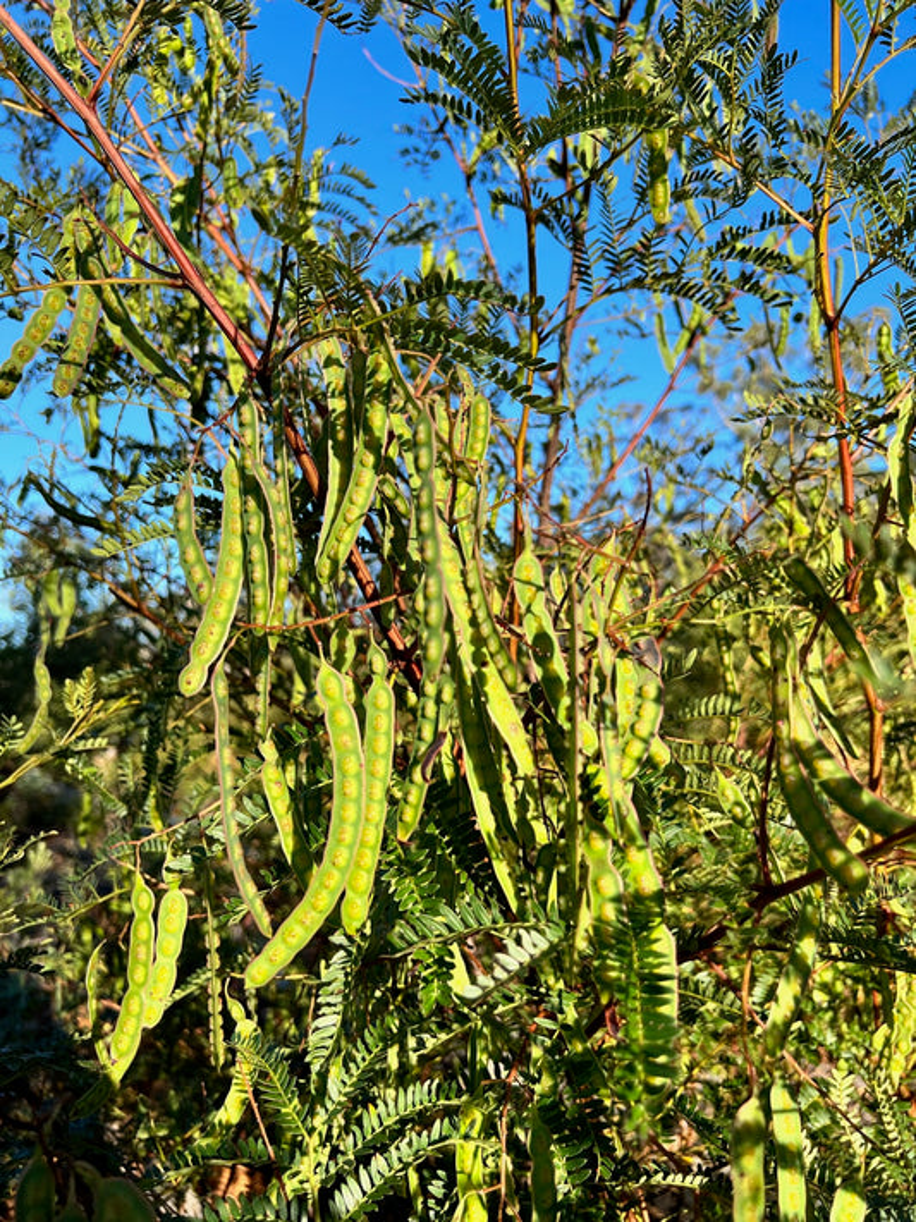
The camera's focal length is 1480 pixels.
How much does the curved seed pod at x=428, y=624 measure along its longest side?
Probably 158 mm.
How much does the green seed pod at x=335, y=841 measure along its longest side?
Probably 112 mm.
